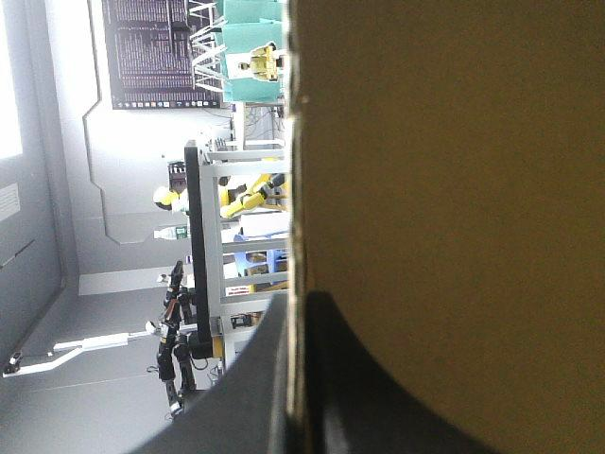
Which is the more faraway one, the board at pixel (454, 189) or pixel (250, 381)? the board at pixel (454, 189)
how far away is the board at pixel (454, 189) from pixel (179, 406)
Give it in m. 2.23 m
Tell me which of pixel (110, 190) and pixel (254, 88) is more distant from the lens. pixel (110, 190)
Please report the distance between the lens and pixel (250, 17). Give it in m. 2.56 m
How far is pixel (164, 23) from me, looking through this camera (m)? 5.74 m
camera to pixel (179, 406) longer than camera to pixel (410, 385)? yep
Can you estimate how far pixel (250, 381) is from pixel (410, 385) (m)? 0.09 m
